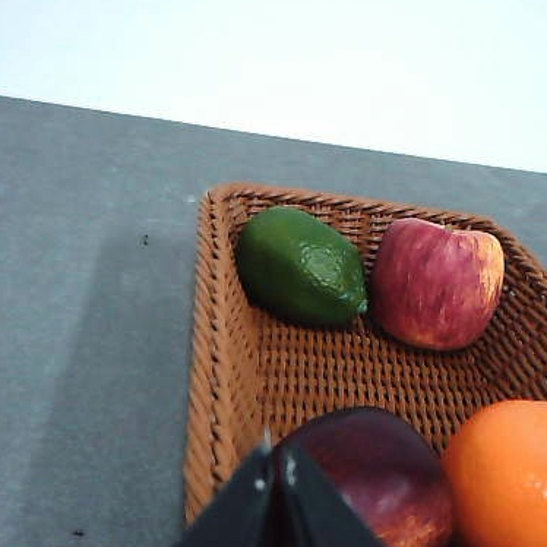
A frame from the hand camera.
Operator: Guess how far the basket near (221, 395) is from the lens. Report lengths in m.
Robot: About 0.230 m.
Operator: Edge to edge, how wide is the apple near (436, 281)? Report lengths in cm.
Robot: I'd put it at 6.9 cm.
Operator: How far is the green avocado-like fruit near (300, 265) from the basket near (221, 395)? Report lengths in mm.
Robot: Straight line: 137 mm.
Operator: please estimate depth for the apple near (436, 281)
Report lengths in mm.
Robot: That's 341 mm.
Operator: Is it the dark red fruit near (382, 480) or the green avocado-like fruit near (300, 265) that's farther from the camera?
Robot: The green avocado-like fruit is farther.
